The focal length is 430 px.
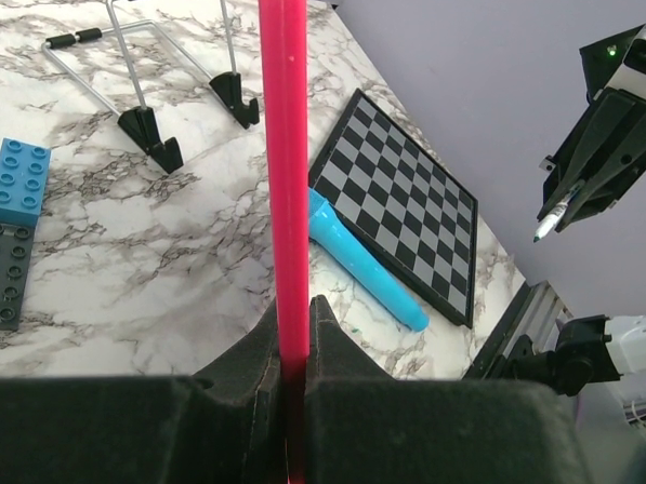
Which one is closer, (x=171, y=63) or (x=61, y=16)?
(x=61, y=16)

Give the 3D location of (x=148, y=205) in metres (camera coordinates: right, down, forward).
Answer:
(-0.167, -0.035, 0.405)

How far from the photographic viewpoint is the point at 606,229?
773mm

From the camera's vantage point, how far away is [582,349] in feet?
1.782

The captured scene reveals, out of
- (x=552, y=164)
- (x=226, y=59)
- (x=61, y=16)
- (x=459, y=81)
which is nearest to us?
(x=552, y=164)

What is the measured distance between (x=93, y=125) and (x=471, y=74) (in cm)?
69.5

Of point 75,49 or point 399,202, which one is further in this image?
point 399,202

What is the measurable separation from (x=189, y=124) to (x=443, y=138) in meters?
0.584

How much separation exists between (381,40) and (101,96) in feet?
2.188

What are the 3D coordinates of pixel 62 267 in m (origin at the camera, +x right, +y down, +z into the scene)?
(-0.206, 0.020, 0.331)

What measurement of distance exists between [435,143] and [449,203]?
8.68 inches

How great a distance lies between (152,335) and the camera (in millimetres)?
348

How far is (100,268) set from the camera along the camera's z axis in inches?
13.72

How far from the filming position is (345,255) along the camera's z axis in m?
0.504

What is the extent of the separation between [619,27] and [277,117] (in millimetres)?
842

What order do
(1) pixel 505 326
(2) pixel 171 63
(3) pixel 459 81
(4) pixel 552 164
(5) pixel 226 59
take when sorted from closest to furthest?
(4) pixel 552 164 < (2) pixel 171 63 < (5) pixel 226 59 < (1) pixel 505 326 < (3) pixel 459 81

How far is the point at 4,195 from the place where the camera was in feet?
0.995

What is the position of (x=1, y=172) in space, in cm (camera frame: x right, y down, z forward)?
(-23.7, -5.2, 30.9)

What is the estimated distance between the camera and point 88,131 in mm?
404

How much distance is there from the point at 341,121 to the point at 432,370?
1.267ft

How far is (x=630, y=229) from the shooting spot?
2.464 ft

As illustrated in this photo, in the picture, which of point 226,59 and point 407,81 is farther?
point 407,81

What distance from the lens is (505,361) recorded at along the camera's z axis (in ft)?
2.123
